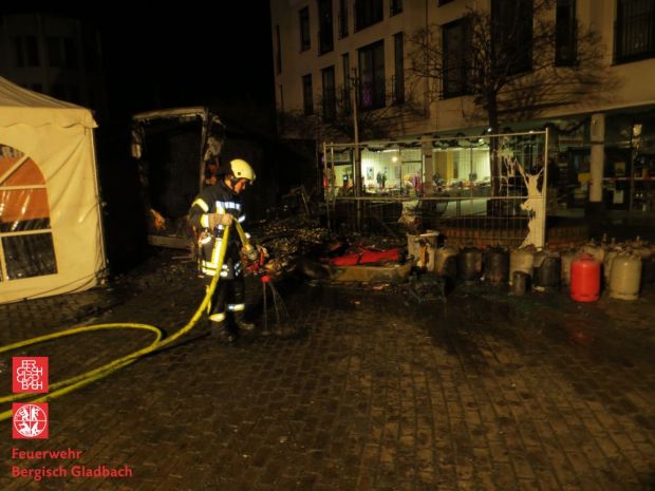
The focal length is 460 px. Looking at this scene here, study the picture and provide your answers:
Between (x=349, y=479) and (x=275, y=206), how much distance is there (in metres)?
11.4

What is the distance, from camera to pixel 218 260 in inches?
230

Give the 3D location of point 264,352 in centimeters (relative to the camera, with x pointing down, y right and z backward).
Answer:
(130, -77, -561)

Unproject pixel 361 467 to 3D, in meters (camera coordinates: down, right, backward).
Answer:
(1.65, 0.25, -3.42)

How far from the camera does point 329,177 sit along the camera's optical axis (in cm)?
1138

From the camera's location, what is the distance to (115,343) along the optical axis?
6.11 metres

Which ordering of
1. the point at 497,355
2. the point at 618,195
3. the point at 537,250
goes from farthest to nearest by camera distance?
1. the point at 618,195
2. the point at 537,250
3. the point at 497,355

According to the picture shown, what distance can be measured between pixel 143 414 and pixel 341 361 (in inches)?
84.0

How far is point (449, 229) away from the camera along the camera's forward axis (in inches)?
400

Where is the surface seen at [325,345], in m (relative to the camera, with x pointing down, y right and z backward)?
(1.25, -0.02, -5.76)

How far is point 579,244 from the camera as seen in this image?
9.91 m

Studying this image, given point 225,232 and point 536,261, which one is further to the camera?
point 536,261

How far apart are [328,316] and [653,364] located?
400cm

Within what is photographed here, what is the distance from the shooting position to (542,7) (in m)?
13.8

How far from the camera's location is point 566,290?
7.63 m

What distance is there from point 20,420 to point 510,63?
13534 mm

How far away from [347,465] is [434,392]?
140 centimetres

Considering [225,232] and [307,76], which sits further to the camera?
[307,76]

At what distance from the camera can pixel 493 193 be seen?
9.31 m

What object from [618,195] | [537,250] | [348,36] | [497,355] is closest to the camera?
[497,355]

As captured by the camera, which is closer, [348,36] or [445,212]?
[445,212]

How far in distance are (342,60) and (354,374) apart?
73.7ft

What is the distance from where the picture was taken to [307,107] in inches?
1083
